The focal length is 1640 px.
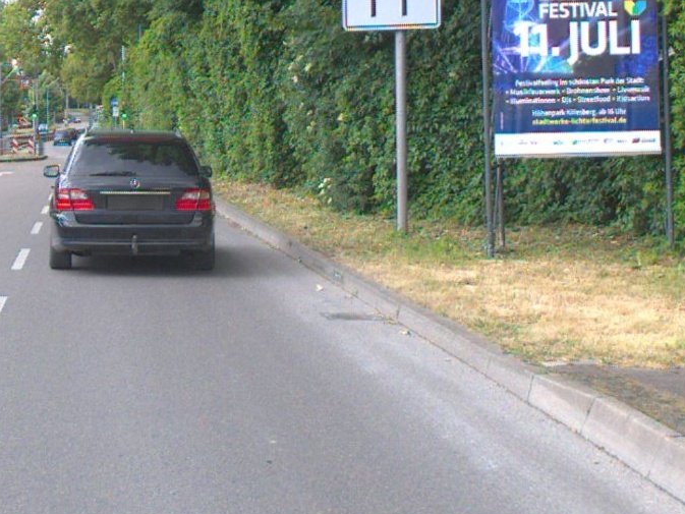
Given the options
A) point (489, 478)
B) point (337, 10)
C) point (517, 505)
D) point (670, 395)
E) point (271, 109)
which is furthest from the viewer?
point (271, 109)

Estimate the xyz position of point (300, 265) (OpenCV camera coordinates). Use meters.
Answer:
(-0.48, 0.09, 18.67)

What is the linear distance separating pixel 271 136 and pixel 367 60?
9.30 m

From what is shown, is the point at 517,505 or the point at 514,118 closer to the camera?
the point at 517,505

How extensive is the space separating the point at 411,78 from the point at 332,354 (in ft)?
42.0

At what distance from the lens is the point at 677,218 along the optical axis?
18267mm

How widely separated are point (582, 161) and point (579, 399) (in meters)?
13.0

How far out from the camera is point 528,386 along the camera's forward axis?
9.69 meters

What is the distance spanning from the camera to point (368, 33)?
2376 centimetres

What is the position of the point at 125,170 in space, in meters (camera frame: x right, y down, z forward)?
(-2.19, -0.83, 16.50)

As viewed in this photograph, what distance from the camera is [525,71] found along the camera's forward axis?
18.1 meters

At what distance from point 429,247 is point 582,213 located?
451 centimetres

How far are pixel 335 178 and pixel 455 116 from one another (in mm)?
2571

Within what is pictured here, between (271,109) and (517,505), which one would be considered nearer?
(517,505)

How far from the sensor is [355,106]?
24.5 m

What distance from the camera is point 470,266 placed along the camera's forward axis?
643 inches

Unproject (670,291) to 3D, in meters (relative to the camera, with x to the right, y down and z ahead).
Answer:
(2.70, 0.26, 14.03)

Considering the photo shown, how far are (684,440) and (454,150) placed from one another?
1604 cm

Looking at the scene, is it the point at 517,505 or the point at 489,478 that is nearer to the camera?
the point at 517,505

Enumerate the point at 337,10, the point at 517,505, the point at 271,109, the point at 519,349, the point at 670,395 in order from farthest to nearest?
the point at 271,109
the point at 337,10
the point at 519,349
the point at 670,395
the point at 517,505

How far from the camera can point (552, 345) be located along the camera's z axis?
34.9 ft

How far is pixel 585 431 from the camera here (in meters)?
8.57

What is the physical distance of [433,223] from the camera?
2248 centimetres
